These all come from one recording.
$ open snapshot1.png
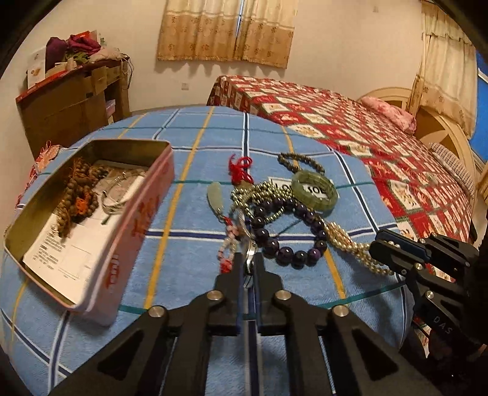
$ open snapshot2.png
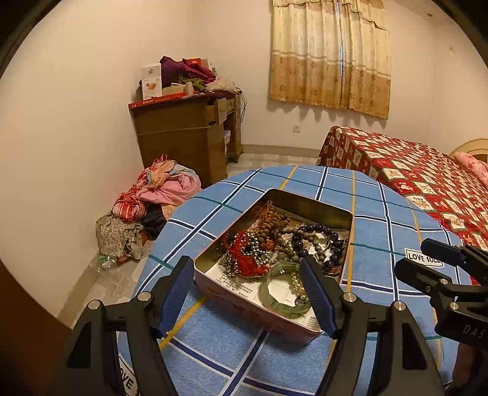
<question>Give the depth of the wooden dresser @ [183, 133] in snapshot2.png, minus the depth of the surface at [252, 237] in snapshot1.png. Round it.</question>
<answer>37 in</answer>
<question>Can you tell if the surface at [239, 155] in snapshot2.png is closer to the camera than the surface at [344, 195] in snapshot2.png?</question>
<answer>no</answer>
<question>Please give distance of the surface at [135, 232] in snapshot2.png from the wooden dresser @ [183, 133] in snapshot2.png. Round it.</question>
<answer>27 in</answer>
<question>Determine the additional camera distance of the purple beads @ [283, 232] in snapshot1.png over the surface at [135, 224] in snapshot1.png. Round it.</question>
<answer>2 in</answer>
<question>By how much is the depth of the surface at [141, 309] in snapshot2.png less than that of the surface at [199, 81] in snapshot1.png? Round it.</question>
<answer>65 in</answer>
